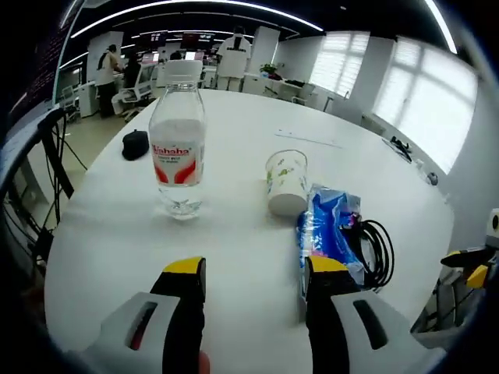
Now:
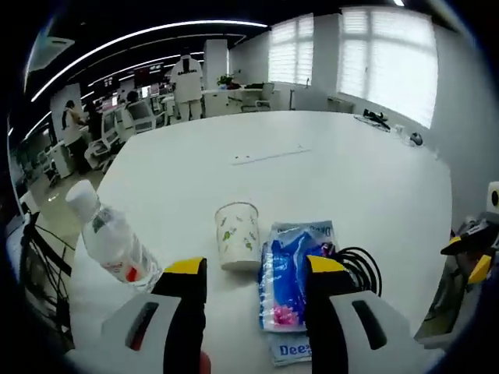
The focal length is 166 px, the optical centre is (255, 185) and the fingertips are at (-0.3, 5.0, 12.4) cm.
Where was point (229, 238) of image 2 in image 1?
[286, 174]
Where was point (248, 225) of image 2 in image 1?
[303, 170]
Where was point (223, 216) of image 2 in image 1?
[280, 158]
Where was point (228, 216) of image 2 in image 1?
[285, 159]
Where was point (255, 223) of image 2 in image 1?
[306, 172]
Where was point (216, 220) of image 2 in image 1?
[269, 164]
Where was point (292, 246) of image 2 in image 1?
[331, 204]
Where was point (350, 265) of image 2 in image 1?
[369, 236]
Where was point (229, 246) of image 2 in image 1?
[285, 180]
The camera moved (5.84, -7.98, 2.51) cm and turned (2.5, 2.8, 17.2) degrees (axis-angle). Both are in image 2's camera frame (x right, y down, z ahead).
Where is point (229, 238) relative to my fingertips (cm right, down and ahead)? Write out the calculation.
Match in image 1: (286, 174)
Lens distortion: small
Without the rotation = (286, 174) rotated by (-2.5, -2.8, -17.2) degrees = (274, 174)
Shift in y = 174 − 238 = -64 px
Pixels from centre = 174 − 185 = -11 px
Depth = (focal length × move down − pixels from centre × move ahead) / shift = (166 × (-7.98) − (-11) × 2.51) / (-64) = (-1324.68 − (-27.61)) / (-64) = -1297.07 / (-64) = 20.3 cm
Right of the camera ≈ -3.3 cm
Down from the camera ≈ 6.7 cm
Offset = (right, down, depth) − fingertips = (-3.3, 6.7, 20.3) − (-0.3, 5.0, 12.4) = (-3.0, 1.7, 7.9) cm
Between the fingers? no
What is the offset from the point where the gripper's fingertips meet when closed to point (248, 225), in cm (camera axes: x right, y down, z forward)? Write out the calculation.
Match in image 1: (303, 170)
Lens distortion: small
Without the rotation = (303, 170) rotated by (-2.5, -2.8, -17.2) degrees = (289, 165)
Shift in y = 165 − 225 = -60 px
Pixels from centre = 165 − 185 = -20 px
Depth = (focal length × move down − pixels from centre × move ahead) / shift = (166 × (-7.98) − (-20) × 2.51) / (-60) = (-1324.68 − (-50.2)) / (-60) = -1274.48 / (-60) = 21.2 cm
Right of the camera = (x − centre x) × depth / focal length = (248 − 255) × 21.2 / 166 = -0.9 cm
Down from the camera = (y − centre y) × depth / focal length = (225 − 185) × 21.2 / 166 = 5.1 cm
Offset = (right, down, depth) − fingertips = (-0.9, 5.1, 21.2) − (-0.3, 5.0, 12.4) = (-0.6, 0.1, 8.8) cm
Between the fingers? no
